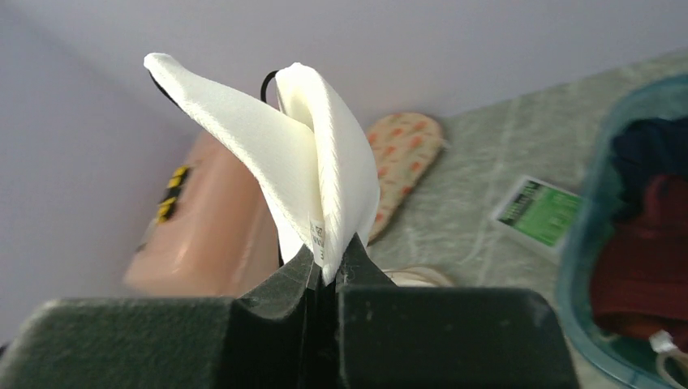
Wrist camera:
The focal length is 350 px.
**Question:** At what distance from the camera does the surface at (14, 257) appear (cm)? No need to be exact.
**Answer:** 63cm

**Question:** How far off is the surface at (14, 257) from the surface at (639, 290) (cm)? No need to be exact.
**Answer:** 94cm

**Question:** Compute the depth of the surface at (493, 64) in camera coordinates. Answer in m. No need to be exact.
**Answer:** 0.60m

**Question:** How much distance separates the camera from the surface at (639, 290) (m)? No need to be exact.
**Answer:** 0.33m

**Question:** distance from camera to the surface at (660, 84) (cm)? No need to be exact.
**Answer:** 42cm

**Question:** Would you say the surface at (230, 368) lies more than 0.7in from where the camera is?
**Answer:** yes

